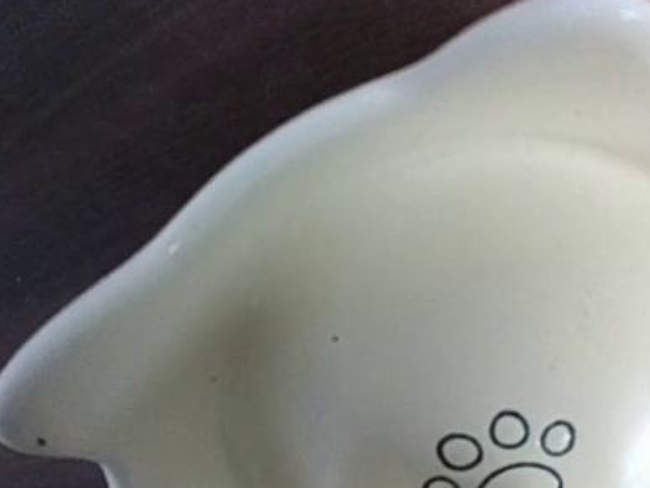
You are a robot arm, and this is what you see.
What's the depth of the surface at (100, 478) in this frame?

5.4 in

Distance of the surface at (441, 463) from camera < 2 in? (Y/N)

N

Are the camera and the surface at (54, 438) less than 5 in apart? (Y/N)

Y

Say the depth of the surface at (644, 343).

3.3 in

How much more depth does the surface at (240, 56) have than the surface at (157, 352)?

1.2 in

Estimate the distance between the camera and the surface at (610, 358).

3.3 in

